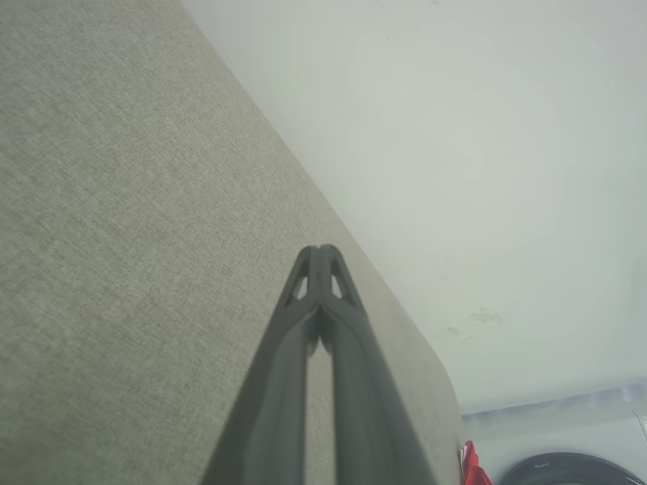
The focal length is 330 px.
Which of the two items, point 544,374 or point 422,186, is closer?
point 422,186

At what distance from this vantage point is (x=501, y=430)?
1.076 metres

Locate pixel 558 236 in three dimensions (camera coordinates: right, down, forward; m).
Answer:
(0.501, -0.014, 0.691)

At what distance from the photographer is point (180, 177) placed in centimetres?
23.1

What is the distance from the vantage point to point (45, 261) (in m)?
0.144

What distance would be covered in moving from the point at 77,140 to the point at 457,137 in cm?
56.9

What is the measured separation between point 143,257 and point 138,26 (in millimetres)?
206

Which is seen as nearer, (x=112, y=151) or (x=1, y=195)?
(x=1, y=195)

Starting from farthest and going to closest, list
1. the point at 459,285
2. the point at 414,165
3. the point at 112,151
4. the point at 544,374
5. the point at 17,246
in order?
the point at 544,374
the point at 459,285
the point at 414,165
the point at 112,151
the point at 17,246

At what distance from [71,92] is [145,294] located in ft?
0.405

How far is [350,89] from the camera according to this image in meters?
0.552

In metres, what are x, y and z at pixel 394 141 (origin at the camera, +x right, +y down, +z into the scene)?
(0.129, -0.187, 0.600)

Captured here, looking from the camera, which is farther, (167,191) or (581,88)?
(581,88)

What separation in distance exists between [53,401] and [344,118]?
1.822 ft

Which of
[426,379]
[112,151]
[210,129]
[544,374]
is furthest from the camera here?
[544,374]

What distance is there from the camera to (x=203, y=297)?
209mm

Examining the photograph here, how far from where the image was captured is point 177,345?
0.599 ft

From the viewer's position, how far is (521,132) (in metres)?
0.567

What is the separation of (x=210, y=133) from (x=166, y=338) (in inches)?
7.01

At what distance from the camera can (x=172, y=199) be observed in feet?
0.713

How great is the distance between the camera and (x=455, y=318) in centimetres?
87.8

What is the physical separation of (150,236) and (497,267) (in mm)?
758

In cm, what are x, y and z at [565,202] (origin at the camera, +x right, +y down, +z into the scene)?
(48.3, -8.0, 64.2)
